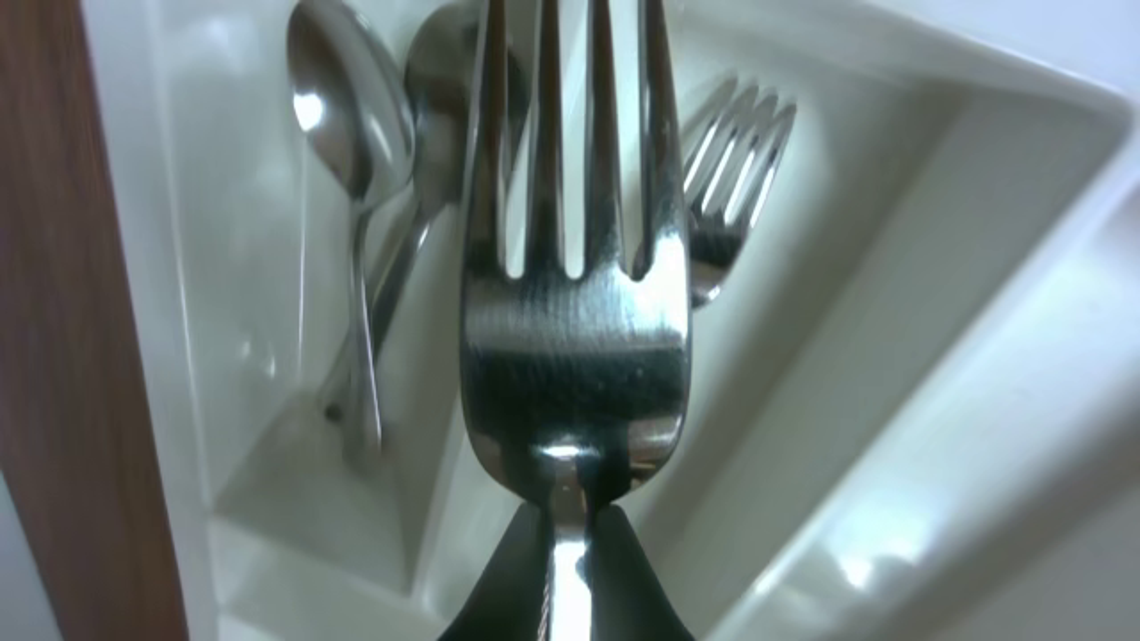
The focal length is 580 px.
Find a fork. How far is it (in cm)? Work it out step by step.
Pixel: (576, 344)
Opposite edges: (462, 320), (690, 320)
Size in the image = 690 - 462 = 228 px
Physical size ~ 3.0 cm
Distance = focal length * physical size / size in the image = 580 * 3.0 / 228 = 7.6 cm
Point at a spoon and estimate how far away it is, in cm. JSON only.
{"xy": [350, 100], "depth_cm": 16.6}
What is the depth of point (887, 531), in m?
0.207
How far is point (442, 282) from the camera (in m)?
0.206
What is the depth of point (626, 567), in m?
0.069
